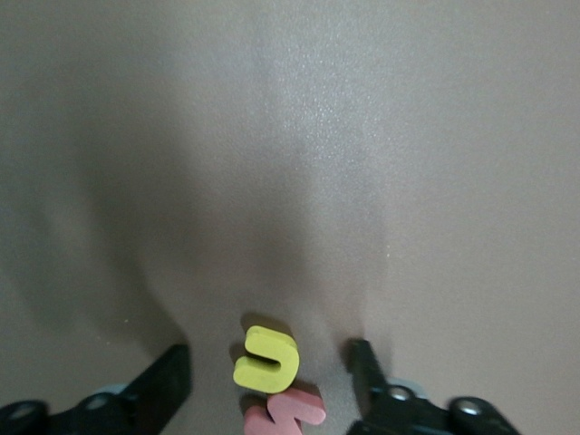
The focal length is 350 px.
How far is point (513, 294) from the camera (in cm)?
15.3
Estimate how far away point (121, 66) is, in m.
0.129
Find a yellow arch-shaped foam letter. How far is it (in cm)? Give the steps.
Pixel: (270, 378)
Opposite edges: (258, 391), (278, 332)
Size in the image = √((278 - 258)² + (391 - 332)²) = 62 px
Actual size ≈ 2.5 cm
Distance = focal length × actual size / size in the image = 350 × 2.5 / 62 = 14.1 cm
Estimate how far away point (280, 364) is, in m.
0.144
